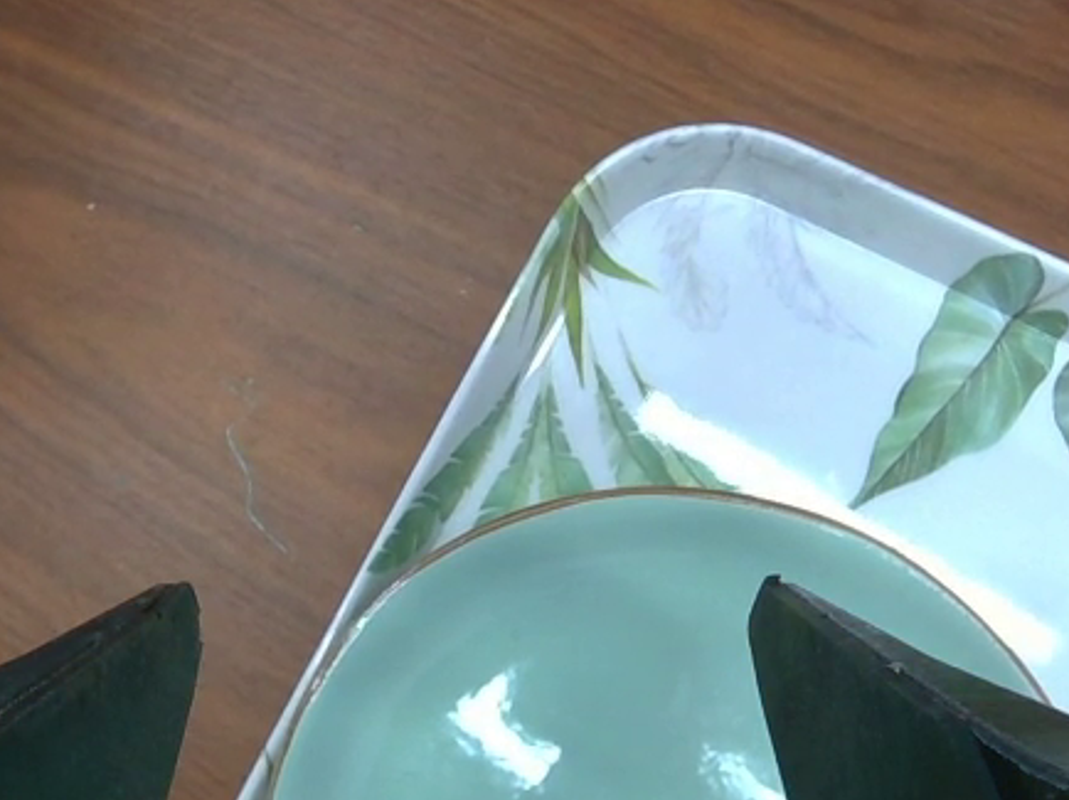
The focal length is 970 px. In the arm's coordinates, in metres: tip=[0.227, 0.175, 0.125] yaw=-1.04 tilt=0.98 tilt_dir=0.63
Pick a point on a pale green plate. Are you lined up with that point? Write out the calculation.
Pale green plate: at (540, 715)
Spot straight below the gripper: (529, 593)
Offset right in the image ≈ 0.001 m
Offset up in the image ≈ -0.031 m
Image right, in the arm's axes = (cos(yaw), sin(yaw)) = (cos(-1.04), sin(-1.04)) = (0.506, -0.862)
Image up, in the arm's axes = (-sin(yaw), cos(yaw)) = (0.862, 0.506)
Move = offset right · image right + offset up · image up = 0.001 · (0.506, -0.862) + (-0.031) · (0.862, 0.506) = (-0.026, -0.017) m
Target = tip + move = (0.227, 0.175) + (-0.026, -0.017) = (0.201, 0.158) m
Distance to move = √((-0.026)² + (-0.017)²) = 0.031 m
Lined up (within 0.02 m)? 0.031 ≥ 0.02, so no
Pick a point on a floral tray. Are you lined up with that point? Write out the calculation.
Floral tray: at (737, 311)
Spot straight below the gripper: (529, 593)
Offset right in the image ≈ 0.054 m
Offset up in the image ≈ 0.074 m
Image right, in the arm's axes = (cos(yaw), sin(yaw)) = (cos(-1.04), sin(-1.04)) = (0.506, -0.862)
Image up, in the arm's axes = (-sin(yaw), cos(yaw)) = (0.862, 0.506)
Move = offset right · image right + offset up · image up = 0.054 · (0.506, -0.862) + 0.074 · (0.862, 0.506) = (0.091, -0.009) m
Target = tip + move = (0.227, 0.175) + (0.091, -0.009) = (0.318, 0.166) m
Distance to move = √(0.091² + (-0.009)²) = 0.091 m
Lined up (within 0.02 m)? 0.091 ≥ 0.02, so no
